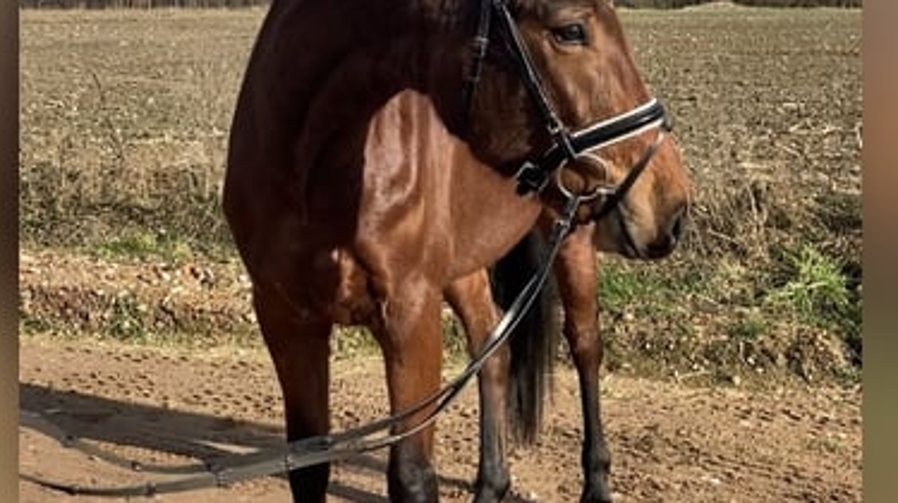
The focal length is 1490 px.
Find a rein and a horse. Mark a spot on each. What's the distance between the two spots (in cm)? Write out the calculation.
Rein: at (326, 441), depth ≈ 307.7 cm
Horse: at (425, 183), depth ≈ 331.9 cm
Gap across the image ≈ 57.2 cm
Depth gap = 331.9 - 307.7 = 24.2 cm
Total distance = √(gap across the image² + depth gap²) = √(57.2² + 24.2²) = 62.1 cm
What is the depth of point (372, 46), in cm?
316.0
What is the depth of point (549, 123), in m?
3.06
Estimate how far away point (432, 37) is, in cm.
310.8
